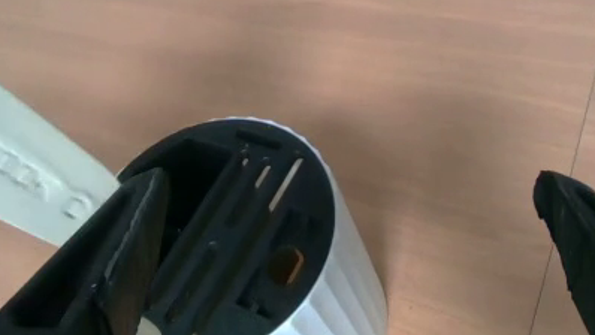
Quick check: how far is the white ribbed cylindrical holder at <322, 331> from the point at <504, 320>?
A. 37 centimeters
B. 20 centimeters
C. 11 centimeters
-> B
Does the gap between the lens and the point at <395, 322> exceed 20 centimeters?
A. Yes
B. No
-> A
In three-dimensional space, how far apart are the point at <425, 181> and the point at <235, 308>?
A. 13 centimeters
B. 29 centimeters
-> B
Seen from the camera, which is farther off, the white ribbed cylindrical holder at <322, 331> or the point at <367, 138>?
A. the white ribbed cylindrical holder at <322, 331>
B. the point at <367, 138>
-> B
So how far away from us is the point at <304, 123> in this picture?
A. 55 centimeters
B. 100 centimeters
-> A
is the camera less than 23 centimeters away from the point at <503, 263>
A. Yes
B. No
-> B
As seen in the photo, which lies farther from the camera: the point at <504, 320> or the point at <235, 308>?
A. the point at <504, 320>
B. the point at <235, 308>
-> A
